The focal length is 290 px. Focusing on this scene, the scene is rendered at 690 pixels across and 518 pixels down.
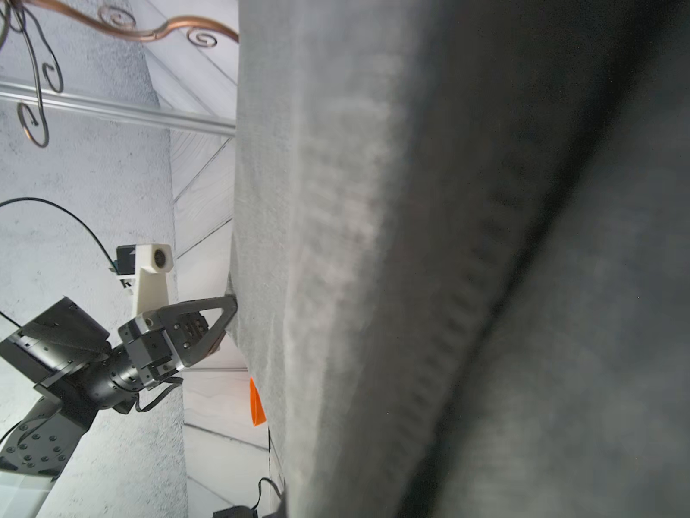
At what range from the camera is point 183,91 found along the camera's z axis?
597mm

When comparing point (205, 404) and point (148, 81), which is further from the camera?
point (205, 404)

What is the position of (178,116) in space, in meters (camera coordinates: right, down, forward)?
(-0.368, -0.291, 0.644)

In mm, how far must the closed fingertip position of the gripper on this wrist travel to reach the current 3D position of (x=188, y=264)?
720

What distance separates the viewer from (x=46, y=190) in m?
0.591

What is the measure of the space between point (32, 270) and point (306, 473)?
800mm

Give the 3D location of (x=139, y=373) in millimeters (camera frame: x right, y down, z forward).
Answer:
(-200, 104, 275)

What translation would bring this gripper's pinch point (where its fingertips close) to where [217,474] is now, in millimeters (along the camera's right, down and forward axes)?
(-327, 461, 626)

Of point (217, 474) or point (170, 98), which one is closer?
point (170, 98)

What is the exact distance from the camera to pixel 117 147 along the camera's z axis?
0.643 m

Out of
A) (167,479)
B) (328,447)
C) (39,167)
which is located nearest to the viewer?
(328,447)

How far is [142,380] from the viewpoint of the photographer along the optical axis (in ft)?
0.914

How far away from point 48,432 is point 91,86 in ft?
1.955

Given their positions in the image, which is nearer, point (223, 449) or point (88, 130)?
point (88, 130)

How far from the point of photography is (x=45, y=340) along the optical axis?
0.281 m

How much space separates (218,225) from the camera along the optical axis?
0.712 metres

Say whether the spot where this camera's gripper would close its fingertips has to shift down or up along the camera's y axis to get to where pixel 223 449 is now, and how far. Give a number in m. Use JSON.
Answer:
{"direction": "down", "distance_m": 0.403}

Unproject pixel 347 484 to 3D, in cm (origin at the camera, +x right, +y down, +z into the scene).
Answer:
(0.1, 5.6, 7.6)

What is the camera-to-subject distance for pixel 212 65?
1.733ft

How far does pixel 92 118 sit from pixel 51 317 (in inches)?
21.17

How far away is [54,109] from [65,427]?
2.037 feet

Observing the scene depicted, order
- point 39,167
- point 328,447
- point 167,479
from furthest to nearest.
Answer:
point 167,479
point 39,167
point 328,447

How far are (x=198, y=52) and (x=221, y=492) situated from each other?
3.020 ft

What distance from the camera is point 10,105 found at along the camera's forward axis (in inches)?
22.14

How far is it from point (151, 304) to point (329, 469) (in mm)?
294

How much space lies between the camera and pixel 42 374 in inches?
11.07
